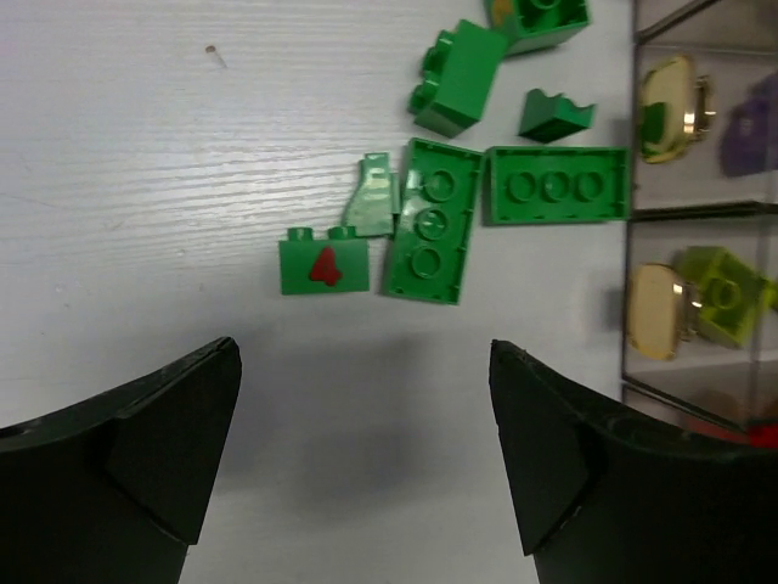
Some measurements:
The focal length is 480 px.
Considering only the vertical axis of the image, is the small green plastic brick seen at (460, 66) down or up from the green lego seen at (426, 264)? -> up
From this view, does the green lego seen at (426, 264) appear narrower than 40 millimeters? Write 1 for yes and 0 for no. -> 1
